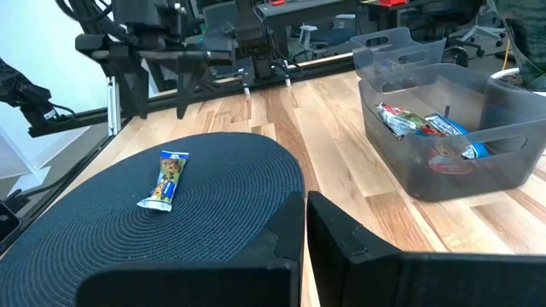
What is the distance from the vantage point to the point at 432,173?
0.269 m

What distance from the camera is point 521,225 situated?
24.4cm

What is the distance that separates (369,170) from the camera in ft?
1.151

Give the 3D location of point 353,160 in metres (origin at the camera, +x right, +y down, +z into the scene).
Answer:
(0.103, 0.009, 0.376)

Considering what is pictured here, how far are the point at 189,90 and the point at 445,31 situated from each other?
3.750m

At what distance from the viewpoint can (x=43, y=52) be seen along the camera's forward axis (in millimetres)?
2327

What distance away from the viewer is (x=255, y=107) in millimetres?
616

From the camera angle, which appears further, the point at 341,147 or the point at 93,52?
the point at 341,147

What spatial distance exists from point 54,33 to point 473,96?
313.8cm

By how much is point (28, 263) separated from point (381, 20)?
2.732 m

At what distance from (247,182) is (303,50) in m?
3.113

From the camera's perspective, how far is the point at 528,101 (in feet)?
0.937

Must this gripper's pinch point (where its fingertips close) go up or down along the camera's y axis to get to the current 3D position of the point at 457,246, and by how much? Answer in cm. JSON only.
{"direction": "down", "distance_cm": 6.2}

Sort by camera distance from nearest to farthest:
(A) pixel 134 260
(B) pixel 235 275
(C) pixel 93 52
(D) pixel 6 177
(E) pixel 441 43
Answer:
(B) pixel 235 275 → (A) pixel 134 260 → (C) pixel 93 52 → (E) pixel 441 43 → (D) pixel 6 177

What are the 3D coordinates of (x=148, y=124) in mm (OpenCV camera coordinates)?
(-308, -69, 653)

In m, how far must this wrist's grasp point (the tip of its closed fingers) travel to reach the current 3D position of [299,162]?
0.288

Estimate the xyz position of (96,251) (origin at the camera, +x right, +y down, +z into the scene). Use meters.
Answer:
(-0.200, 0.109, 0.303)

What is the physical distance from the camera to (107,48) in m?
0.321

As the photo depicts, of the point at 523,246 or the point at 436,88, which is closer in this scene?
the point at 523,246

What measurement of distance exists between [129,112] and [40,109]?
227mm

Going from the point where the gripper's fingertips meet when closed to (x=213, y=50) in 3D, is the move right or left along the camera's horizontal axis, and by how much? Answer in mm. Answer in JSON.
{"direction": "left", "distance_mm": 87}

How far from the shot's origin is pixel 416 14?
3.075 metres

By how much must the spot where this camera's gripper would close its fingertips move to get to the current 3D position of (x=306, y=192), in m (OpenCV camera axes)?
(0.025, 0.028, 0.228)

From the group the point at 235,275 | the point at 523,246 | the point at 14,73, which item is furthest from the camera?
the point at 14,73

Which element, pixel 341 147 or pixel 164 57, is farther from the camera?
pixel 341 147

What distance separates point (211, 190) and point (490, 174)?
0.315 meters

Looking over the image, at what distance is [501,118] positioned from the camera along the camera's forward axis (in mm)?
321
